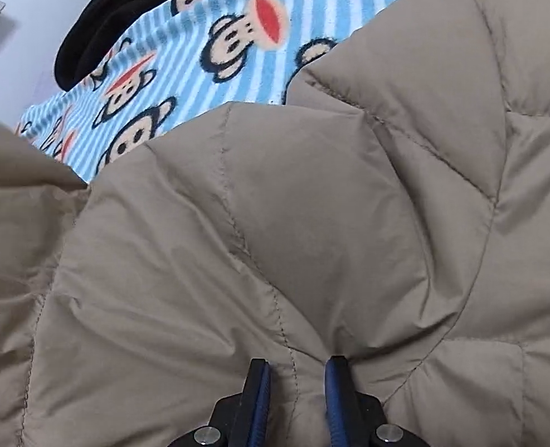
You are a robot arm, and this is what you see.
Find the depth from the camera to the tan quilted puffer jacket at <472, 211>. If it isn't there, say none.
about 0.105 meters
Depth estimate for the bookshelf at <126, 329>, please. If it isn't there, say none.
none
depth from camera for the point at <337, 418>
about 0.077 meters
